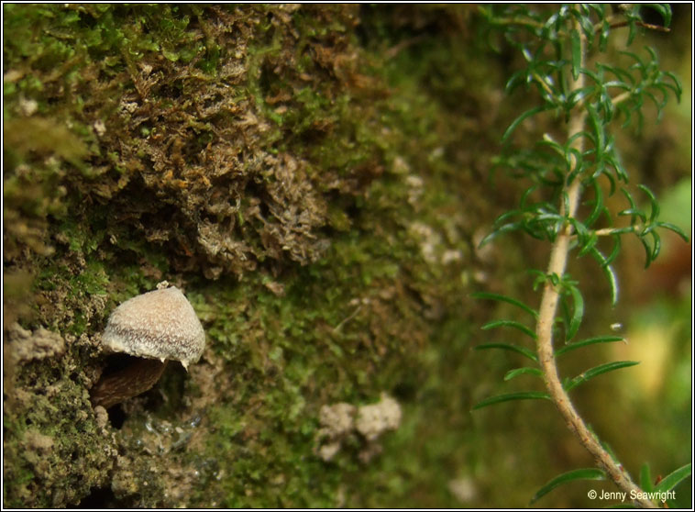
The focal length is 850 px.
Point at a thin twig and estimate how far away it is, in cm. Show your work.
Position in the image: (551, 311)
Endpoints: (577, 21), (635, 502)
Apparent size = sqrt((635 - 577)**2 + (502 - 21)**2) = 484 px
Physical size ~ 5.7 cm
Distance = focal length * physical size / apparent size = 850 * 5.7 / 484 = 10.0 cm
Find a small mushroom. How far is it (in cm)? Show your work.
Position in the image: (148, 342)
Endpoints: (94, 406), (185, 297)
Apparent size = sqrt((185 - 94)**2 + (406 - 297)**2) = 142 px
Physical size ~ 1.5 cm
Distance = focal length * physical size / apparent size = 850 * 1.5 / 142 = 9.0 cm
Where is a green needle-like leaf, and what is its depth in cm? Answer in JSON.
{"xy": [512, 397], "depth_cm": 10.0}
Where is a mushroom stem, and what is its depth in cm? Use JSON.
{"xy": [126, 382], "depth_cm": 9.4}
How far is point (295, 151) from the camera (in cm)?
10.5
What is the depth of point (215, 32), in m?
0.097
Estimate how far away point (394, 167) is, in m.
0.114
